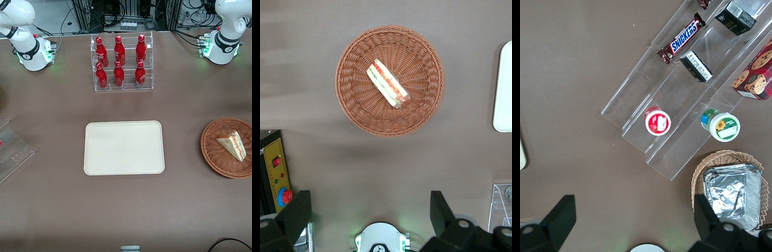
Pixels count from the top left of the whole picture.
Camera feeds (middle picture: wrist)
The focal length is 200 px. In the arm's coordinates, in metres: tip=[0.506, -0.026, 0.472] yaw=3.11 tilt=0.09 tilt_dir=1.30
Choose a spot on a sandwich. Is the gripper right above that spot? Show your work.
Sandwich: pixel (387, 84)
Spot straight below the gripper: (385, 107)
Offset right in the picture ~ 0.007 m
Offset up in the picture ~ 0.069 m
Picture right, in the arm's axes = (cos(yaw), sin(yaw)) = (cos(3.11), sin(3.11)) = (-1.000, 0.032)
Picture up, in the arm's axes = (-sin(yaw), cos(yaw)) = (-0.032, -1.000)
Move = offset right * picture right + offset up * picture up = 0.007 * (-1.000, 0.032) + 0.069 * (-0.032, -1.000) = (-0.009, -0.069) m
Goal = tip + move = (0.506, -0.026) + (-0.009, -0.069) = (0.497, -0.095) m
Distance to move = sqrt((-0.009)**2 + (-0.069)**2) = 0.070 m
Lined up (within 0.02 m)? 0.070 >= 0.02, so no
